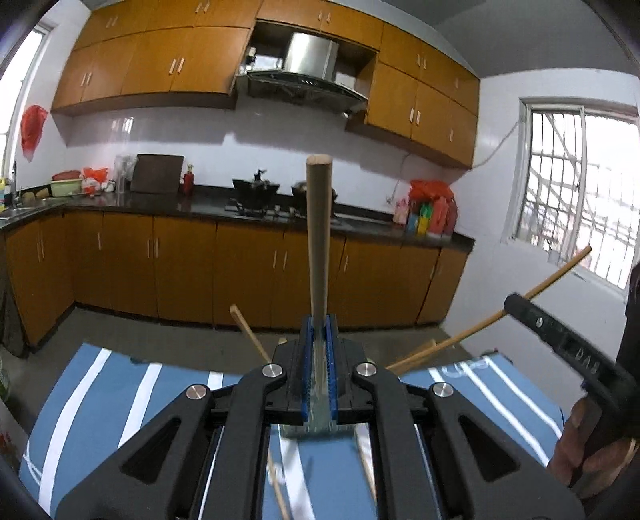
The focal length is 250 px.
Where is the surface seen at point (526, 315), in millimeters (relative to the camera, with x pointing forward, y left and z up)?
(136, -159, -43)

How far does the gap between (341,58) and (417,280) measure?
189.4 cm

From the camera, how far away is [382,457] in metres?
0.041

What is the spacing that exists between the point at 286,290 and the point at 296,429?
1.207 metres

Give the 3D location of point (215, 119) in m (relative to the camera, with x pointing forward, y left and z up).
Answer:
(1.527, 0.784, 1.052)

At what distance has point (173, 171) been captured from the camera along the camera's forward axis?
1.531 metres

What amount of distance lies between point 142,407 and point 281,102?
1.975 m

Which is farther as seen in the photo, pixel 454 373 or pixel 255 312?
pixel 255 312

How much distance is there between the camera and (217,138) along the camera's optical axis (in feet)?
5.189

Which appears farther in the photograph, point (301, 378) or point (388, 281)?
point (388, 281)

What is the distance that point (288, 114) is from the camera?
166.1 centimetres

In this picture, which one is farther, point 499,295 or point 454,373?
point 499,295

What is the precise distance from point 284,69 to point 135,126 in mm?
1244

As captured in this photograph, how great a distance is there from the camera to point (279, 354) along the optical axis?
0.090 meters

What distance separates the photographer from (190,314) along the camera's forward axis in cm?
139.7

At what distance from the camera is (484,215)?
5.612 ft

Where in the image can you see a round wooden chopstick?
(319, 240)

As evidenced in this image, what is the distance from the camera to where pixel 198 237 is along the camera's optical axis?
4.114ft
